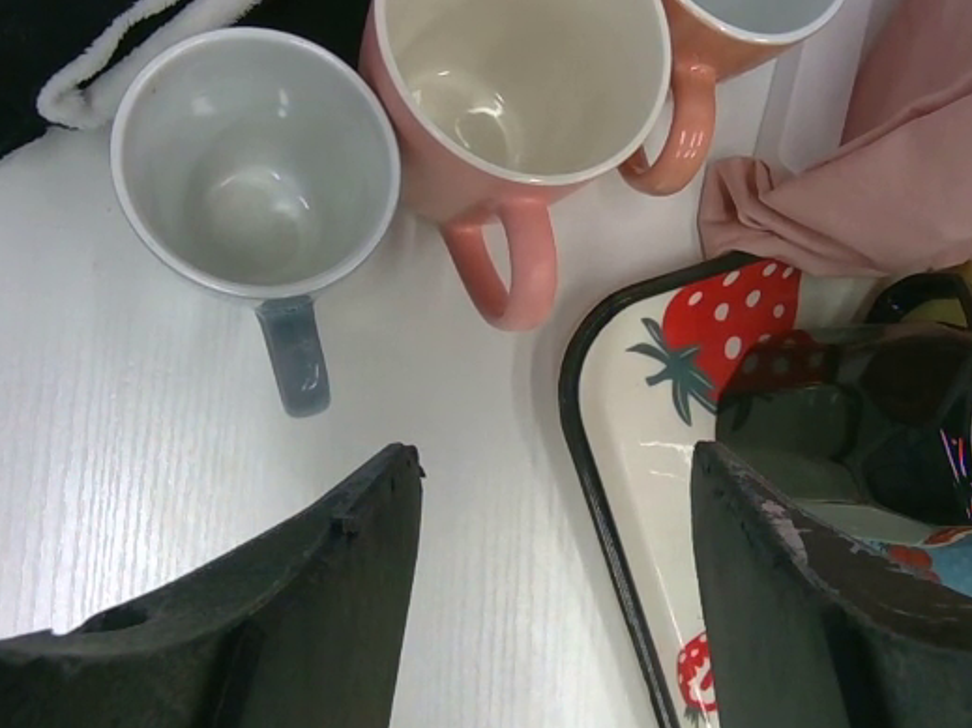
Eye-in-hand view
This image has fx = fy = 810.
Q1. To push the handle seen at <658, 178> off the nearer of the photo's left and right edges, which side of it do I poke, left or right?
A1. left

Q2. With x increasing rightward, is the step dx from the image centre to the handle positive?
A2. yes

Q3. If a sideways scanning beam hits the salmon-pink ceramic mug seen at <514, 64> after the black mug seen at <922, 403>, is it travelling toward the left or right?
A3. left

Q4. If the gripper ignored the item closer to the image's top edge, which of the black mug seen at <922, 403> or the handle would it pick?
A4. the black mug

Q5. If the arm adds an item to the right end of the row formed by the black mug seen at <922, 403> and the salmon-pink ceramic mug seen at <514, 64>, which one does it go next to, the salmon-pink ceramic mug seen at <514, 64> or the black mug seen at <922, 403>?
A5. the black mug

